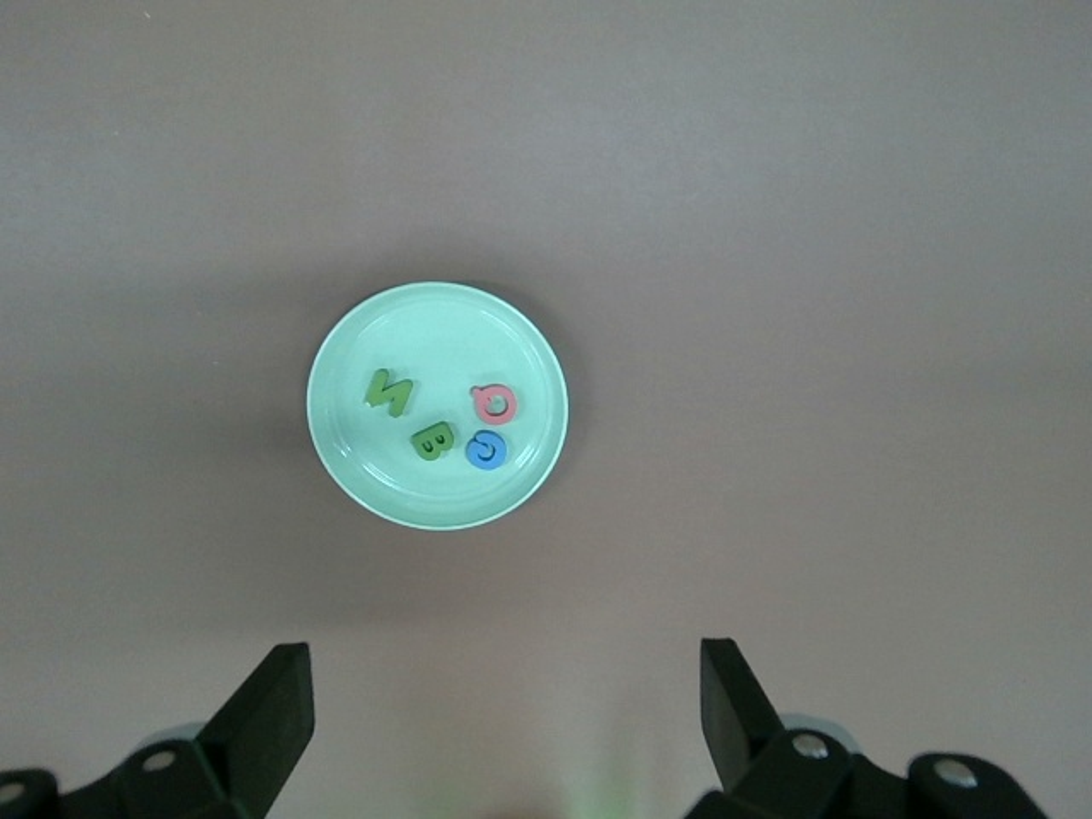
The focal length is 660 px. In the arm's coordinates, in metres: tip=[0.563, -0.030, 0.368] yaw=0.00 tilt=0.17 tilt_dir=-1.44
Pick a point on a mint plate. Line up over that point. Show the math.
Mint plate: pixel (352, 454)
Where the gripper would land: (520, 356)
Offset right in the picture: about -0.134 m
Offset up in the picture: about -0.075 m
Picture right, in the arm's axes = (cos(yaw), sin(yaw)) = (cos(0.00), sin(0.00)) = (1.000, 0.000)
Picture up, in the arm's axes = (-sin(yaw), cos(yaw)) = (0.000, 1.000)
Move = offset right * picture right + offset up * picture up = -0.134 * (1.000, 0.000) + (-0.075) * (0.000, 1.000) = (-0.134, -0.075) m
Target = tip + move = (0.563, -0.030) + (-0.134, -0.075) = (0.429, -0.105) m
Distance to move = sqrt((-0.134)^2 + (-0.075)^2) = 0.154 m
Already lined up (within 0.02 m)? 0.154 >= 0.02, so no
